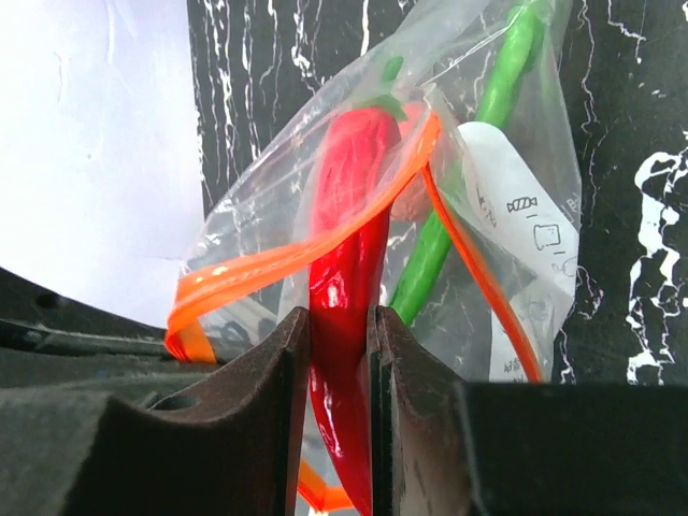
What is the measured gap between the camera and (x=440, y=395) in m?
0.076

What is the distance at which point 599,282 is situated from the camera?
25.1cm

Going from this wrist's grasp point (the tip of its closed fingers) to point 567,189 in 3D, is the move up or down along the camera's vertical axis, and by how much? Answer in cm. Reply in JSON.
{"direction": "up", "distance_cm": 5.6}

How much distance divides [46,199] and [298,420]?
0.593m

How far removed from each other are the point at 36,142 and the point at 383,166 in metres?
0.579

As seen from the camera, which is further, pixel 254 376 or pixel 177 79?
pixel 177 79

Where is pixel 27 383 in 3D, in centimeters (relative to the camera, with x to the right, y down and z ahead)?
(-9.6, 3.8, 14.4)

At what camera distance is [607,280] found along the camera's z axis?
247 mm

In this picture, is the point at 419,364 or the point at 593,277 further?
the point at 593,277

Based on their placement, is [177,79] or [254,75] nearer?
[254,75]

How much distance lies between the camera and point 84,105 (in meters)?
0.585

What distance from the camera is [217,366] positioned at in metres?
0.157

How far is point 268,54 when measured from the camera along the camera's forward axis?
18.58 inches

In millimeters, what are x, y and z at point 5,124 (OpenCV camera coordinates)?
(-384, -152, 545)

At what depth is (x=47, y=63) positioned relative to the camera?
1.813 ft

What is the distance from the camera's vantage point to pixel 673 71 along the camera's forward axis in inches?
8.13

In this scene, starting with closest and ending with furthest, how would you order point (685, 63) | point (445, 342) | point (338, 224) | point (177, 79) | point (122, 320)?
point (338, 224) < point (122, 320) < point (685, 63) < point (445, 342) < point (177, 79)

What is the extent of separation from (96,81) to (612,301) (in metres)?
0.612

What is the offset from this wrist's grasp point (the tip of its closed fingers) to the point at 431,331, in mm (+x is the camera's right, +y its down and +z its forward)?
(70, 39, 212)

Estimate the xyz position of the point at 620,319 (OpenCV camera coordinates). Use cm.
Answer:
(15.1, 3.4, 24.5)

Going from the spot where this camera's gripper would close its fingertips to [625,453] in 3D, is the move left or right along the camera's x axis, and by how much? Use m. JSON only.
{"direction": "right", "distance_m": 0.020}

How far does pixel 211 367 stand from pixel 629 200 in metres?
0.215

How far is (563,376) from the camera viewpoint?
278 millimetres

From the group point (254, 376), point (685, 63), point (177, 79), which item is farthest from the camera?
point (177, 79)

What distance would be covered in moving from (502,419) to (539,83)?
0.258m

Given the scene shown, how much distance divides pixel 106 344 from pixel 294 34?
1.193 ft

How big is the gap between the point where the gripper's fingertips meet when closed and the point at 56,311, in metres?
0.100
